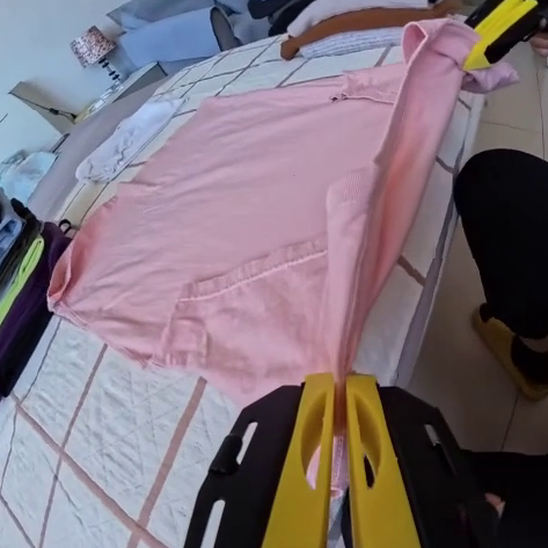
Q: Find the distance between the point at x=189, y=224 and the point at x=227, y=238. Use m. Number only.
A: 0.09
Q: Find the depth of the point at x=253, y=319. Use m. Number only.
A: 0.32
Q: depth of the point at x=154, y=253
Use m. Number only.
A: 0.46
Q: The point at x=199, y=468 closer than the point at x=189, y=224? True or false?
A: True.
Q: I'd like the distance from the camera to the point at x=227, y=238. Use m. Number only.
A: 0.41
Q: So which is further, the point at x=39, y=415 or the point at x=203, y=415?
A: point at x=39, y=415
